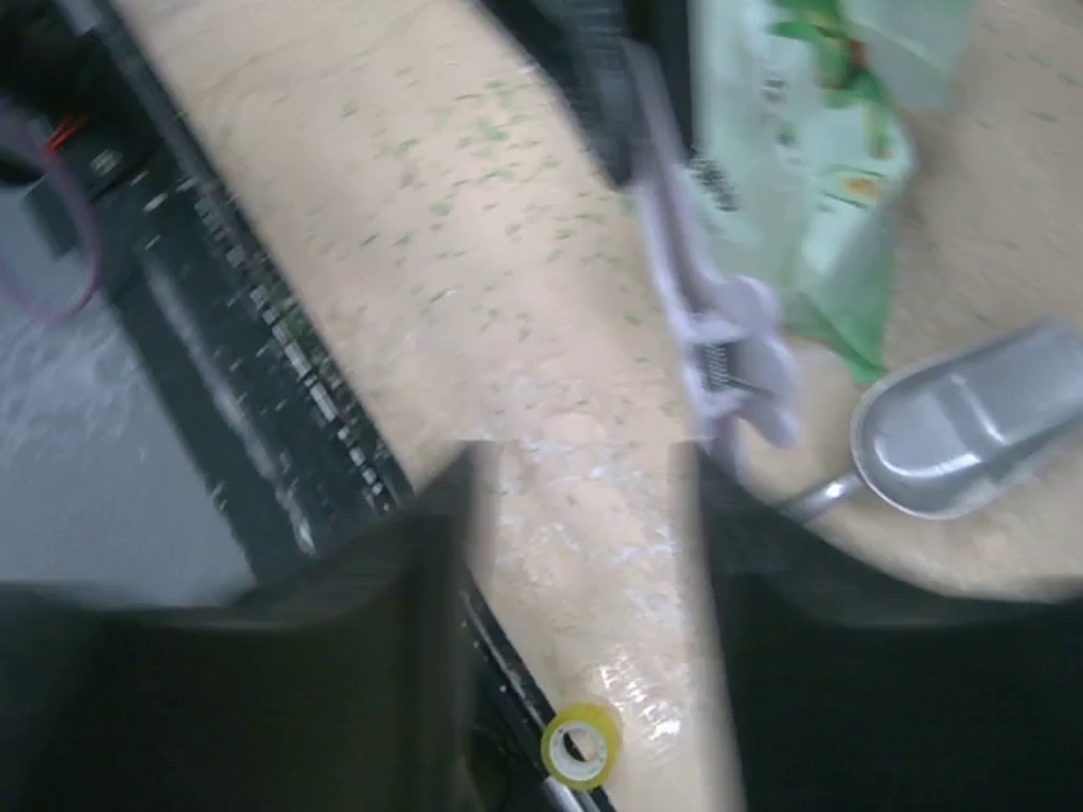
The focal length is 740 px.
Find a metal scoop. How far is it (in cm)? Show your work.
Location: (957, 429)
Endpoints: (914, 367), (970, 511)
Size in the image = √((970 - 914)² + (511 - 367)²) = 155 px
Actual size ≈ 8.4 cm
Distance from the camera = focal length · actual size / size in the image = 740 · 8.4 / 155 = 40.1 cm
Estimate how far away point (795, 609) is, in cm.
6.5
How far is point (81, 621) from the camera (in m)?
0.034
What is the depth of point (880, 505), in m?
0.439
